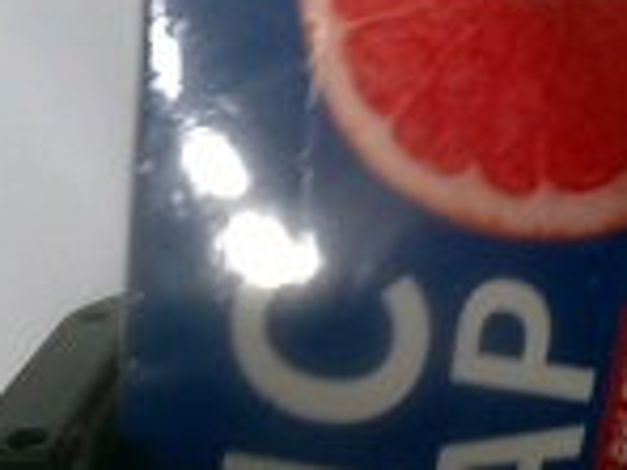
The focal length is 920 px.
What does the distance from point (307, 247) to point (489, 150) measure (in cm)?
1.3

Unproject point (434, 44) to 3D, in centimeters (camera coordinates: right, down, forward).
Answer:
(0.7, -1.1, 5.4)

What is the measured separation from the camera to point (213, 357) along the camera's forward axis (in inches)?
2.36

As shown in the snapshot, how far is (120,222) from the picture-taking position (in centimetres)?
12.1

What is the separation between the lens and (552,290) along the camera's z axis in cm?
5.6

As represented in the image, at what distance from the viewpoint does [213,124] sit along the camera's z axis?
0.190 feet

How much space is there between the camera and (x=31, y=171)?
0.396ft

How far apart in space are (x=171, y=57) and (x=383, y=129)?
14 mm

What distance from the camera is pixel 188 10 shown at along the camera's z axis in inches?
2.29

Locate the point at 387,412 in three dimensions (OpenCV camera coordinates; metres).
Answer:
(0.005, 0.011, 0.058)

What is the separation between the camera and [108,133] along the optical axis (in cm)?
11.9

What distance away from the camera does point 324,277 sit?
5.8cm

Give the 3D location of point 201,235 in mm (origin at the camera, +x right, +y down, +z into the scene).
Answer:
(-7, 0, 59)

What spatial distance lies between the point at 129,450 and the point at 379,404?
0.71 inches

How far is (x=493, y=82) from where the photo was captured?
0.054m
